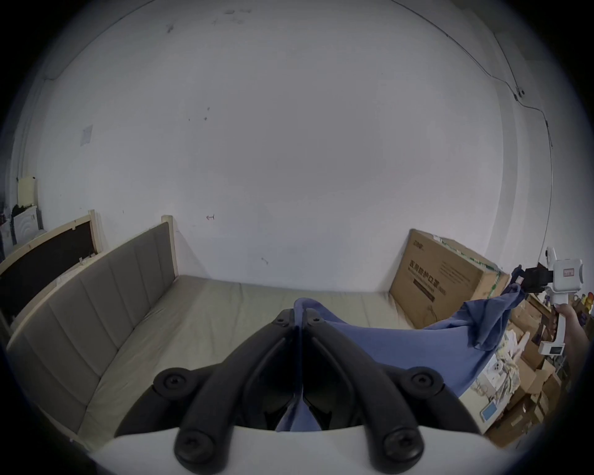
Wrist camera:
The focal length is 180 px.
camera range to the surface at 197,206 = 0.876 m
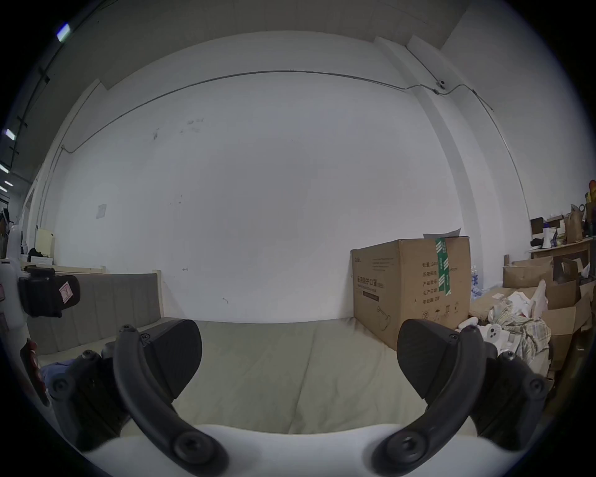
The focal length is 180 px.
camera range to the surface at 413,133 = 1.521 m
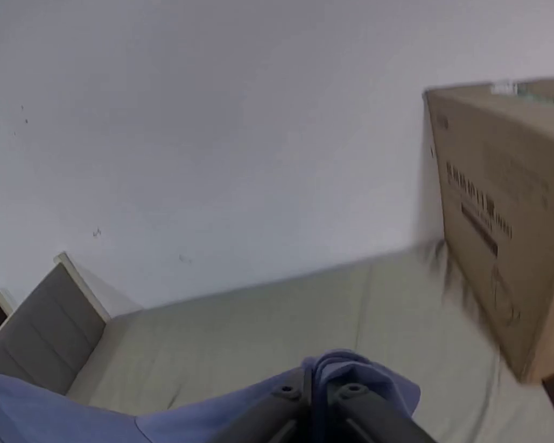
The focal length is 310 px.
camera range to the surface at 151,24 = 0.760 m
